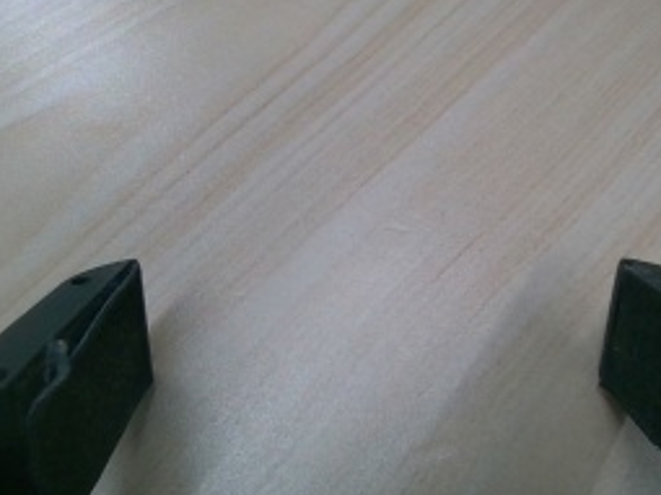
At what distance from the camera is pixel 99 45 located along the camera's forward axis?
5.68 inches

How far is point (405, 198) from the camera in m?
0.124

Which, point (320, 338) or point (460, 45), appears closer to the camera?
point (320, 338)

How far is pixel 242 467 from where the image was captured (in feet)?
0.319

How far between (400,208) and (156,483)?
0.236ft

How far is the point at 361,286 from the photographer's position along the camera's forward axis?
0.373 feet

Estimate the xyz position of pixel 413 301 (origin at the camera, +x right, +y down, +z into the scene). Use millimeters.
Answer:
(16, 11, 113)

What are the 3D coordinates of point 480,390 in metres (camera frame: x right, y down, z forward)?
(0.028, 0.027, 0.105)

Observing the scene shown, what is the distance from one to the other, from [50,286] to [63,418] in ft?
0.179

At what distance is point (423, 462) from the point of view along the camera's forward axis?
3.87 inches

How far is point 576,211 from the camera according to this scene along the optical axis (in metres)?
0.124

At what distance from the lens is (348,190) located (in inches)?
4.91

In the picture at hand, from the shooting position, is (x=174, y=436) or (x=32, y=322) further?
(x=174, y=436)

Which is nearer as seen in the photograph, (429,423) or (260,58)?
(429,423)

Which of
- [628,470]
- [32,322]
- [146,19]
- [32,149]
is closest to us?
[32,322]

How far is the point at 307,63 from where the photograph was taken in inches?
5.60

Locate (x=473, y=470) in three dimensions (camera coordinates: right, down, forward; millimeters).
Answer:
(25, 39, 98)

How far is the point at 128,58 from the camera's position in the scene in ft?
0.466

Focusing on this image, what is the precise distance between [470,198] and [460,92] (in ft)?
0.102

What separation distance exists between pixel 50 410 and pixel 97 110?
0.092 meters

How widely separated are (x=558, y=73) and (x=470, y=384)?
0.279 ft

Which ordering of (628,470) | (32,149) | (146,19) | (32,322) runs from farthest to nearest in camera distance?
(146,19)
(32,149)
(628,470)
(32,322)

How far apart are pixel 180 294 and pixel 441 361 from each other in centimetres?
5.3
